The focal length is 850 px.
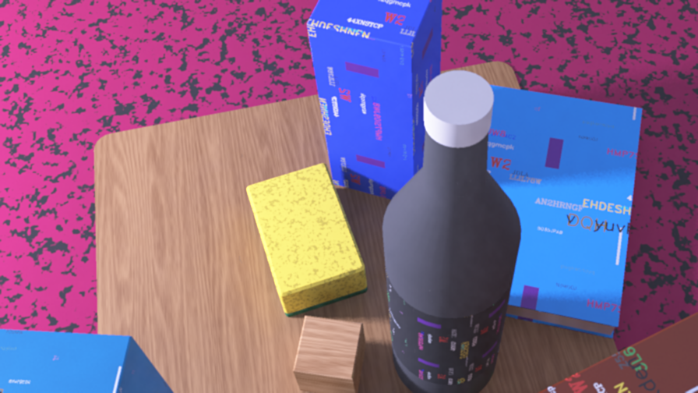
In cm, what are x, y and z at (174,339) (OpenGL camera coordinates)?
(-13.3, -10.9, -64.8)

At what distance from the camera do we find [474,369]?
55.8cm

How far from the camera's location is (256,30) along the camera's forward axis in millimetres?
812

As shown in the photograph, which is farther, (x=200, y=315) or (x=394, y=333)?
(x=200, y=315)

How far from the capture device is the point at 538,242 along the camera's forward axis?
0.644 metres

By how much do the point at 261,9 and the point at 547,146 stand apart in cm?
31.4

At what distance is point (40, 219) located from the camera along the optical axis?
2.350 feet

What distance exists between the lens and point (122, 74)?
2.608ft

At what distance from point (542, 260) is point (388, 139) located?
0.147m

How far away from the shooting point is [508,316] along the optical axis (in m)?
0.637

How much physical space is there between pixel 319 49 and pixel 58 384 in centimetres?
27.2

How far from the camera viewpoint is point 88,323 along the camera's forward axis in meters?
0.662

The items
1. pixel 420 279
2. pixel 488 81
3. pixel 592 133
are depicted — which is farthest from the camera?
pixel 488 81

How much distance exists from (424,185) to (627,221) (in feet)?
0.939

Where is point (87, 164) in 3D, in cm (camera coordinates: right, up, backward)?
(-22.8, 2.8, -74.3)

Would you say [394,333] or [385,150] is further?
[385,150]

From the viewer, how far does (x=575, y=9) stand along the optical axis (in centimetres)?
79.6

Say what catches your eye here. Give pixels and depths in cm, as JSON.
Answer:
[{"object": "book", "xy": [566, 203], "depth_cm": 66.0}, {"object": "sponge", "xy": [308, 240], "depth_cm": 63.8}, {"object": "bottle", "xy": [450, 247], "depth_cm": 43.2}, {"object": "box", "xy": [375, 86], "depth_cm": 57.9}]
